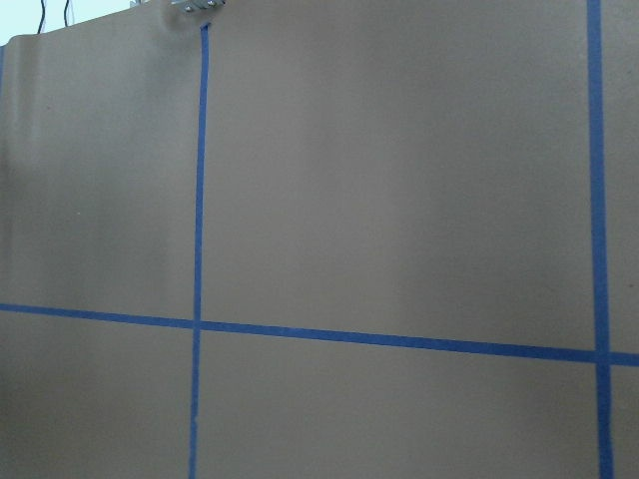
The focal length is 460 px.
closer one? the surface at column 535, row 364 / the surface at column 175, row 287 the surface at column 535, row 364
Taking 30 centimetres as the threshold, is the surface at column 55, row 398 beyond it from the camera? yep
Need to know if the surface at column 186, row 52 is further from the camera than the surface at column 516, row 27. yep
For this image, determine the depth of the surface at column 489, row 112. about 40.7 centimetres
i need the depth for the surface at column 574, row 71 about 38.2 centimetres
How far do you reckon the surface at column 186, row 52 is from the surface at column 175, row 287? about 28.5 centimetres
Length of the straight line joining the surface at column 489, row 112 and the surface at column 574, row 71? about 7.2 centimetres
